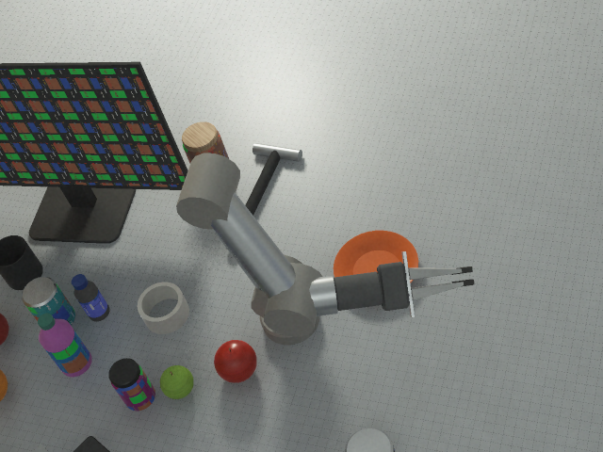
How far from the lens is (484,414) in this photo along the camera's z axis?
1819 millimetres

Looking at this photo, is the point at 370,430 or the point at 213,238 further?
the point at 213,238

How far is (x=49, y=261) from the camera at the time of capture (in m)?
2.240

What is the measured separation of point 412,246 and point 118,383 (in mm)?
630

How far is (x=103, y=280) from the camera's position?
7.146 ft

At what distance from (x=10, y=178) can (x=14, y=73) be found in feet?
1.164

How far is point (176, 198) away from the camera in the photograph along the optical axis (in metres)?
2.279

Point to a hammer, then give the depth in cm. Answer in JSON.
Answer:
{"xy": [268, 169], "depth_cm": 224.4}

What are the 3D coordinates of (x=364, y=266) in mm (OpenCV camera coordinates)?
(126, 82, 2060)

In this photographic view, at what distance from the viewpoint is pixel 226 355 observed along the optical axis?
75.34 inches

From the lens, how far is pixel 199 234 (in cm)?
220.1

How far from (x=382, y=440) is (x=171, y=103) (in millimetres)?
1056

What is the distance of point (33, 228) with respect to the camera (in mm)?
2295

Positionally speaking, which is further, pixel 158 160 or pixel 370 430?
pixel 158 160

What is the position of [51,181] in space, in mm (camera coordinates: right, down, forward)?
(-542, -97, 2226)

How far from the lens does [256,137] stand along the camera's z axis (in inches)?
92.21

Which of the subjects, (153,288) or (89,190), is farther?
(89,190)

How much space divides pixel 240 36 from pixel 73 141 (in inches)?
25.21
